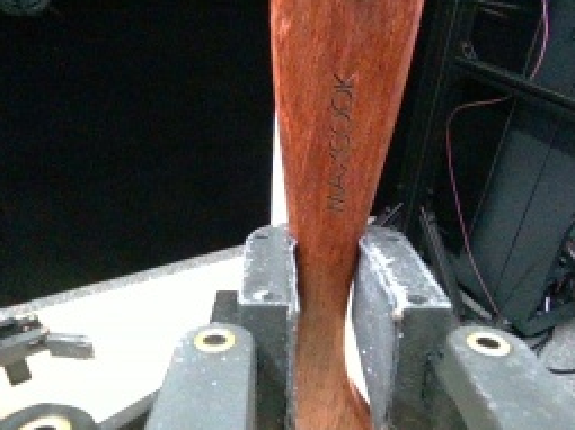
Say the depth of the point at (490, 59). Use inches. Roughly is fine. 49 in
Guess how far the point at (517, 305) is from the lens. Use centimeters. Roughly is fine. 139 cm
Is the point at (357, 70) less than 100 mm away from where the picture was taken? yes
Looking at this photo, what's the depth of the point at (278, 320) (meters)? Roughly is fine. 0.07 m
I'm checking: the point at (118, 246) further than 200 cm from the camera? no
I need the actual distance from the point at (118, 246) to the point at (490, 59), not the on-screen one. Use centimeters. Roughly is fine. 102 cm
